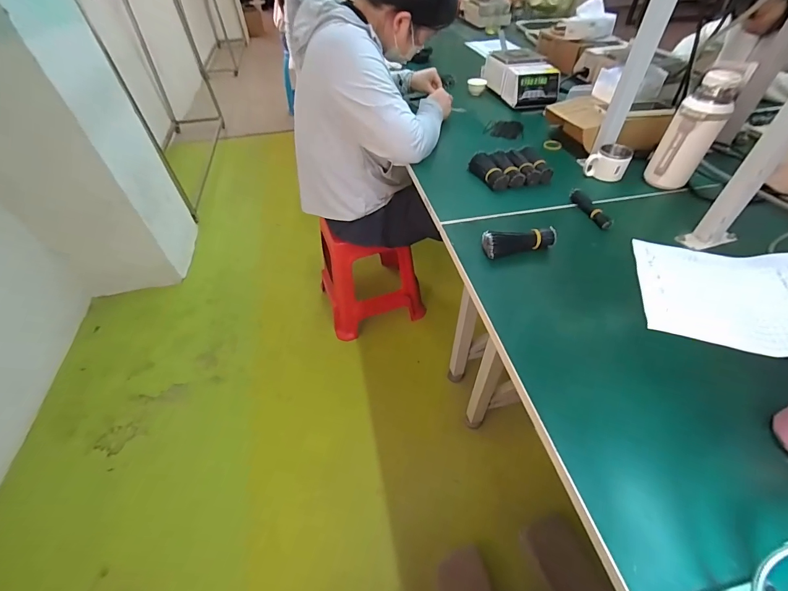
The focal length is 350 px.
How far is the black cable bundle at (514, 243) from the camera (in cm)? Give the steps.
Endpoints: (481, 245), (555, 241)
Real span ≈ 12.8 cm
Span in the image = √((555 - 481)² + (245 - 241)²) = 74 px
Distance = focal length · real span / span in the image = 350 · 12.8 / 74 = 60.5 cm
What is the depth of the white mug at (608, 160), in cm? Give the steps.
Endpoints: (584, 162), (630, 162)
Real span ≈ 10.2 cm
Span in the image = 630 - 584 = 46 px
Distance = focal length · real span / span in the image = 350 · 10.2 / 46 = 77.6 cm
